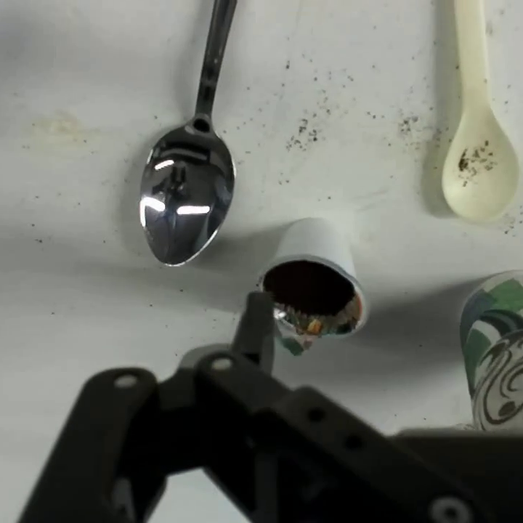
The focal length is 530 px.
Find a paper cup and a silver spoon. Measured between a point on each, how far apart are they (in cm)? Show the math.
Paper cup: pixel (309, 280), depth: about 25.0 cm
Silver spoon: pixel (189, 173), depth: about 22.9 cm
Gap in the image plane: about 6.9 cm
Depth gap = 25.0 - 22.9 = 2.1 cm
Straight-line distance = sqrt(gap in the image plane^2 + depth gap^2) = sqrt(6.9^2 + 2.1^2) = 7.2 cm
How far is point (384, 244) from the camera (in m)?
0.277
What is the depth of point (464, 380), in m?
0.330
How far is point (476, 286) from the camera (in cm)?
29.1
